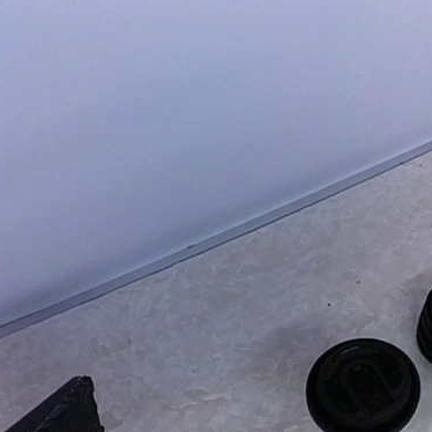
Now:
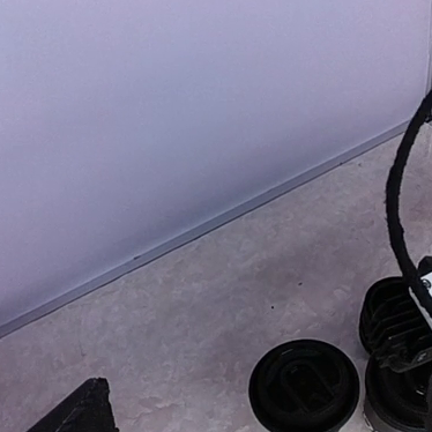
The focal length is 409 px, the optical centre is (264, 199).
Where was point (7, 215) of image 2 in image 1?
[60, 195]
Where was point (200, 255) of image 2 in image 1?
[256, 248]
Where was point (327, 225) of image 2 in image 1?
[387, 224]
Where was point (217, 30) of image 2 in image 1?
[285, 19]
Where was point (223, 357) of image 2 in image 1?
[275, 353]
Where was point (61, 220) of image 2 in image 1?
[116, 203]
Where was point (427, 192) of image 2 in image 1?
out of view
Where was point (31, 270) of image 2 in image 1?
[81, 253]
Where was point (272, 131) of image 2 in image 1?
[335, 125]
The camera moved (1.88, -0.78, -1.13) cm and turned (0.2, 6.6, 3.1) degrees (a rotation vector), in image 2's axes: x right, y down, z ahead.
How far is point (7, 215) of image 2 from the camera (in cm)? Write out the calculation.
Same point in image 1: (60, 195)
Lens distortion: too large to triangulate
Depth by eye ≈ 45.1 cm
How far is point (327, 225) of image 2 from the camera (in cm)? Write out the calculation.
Same point in image 1: (387, 224)
Lens distortion: too large to triangulate
Depth by eye ≈ 58.8 cm
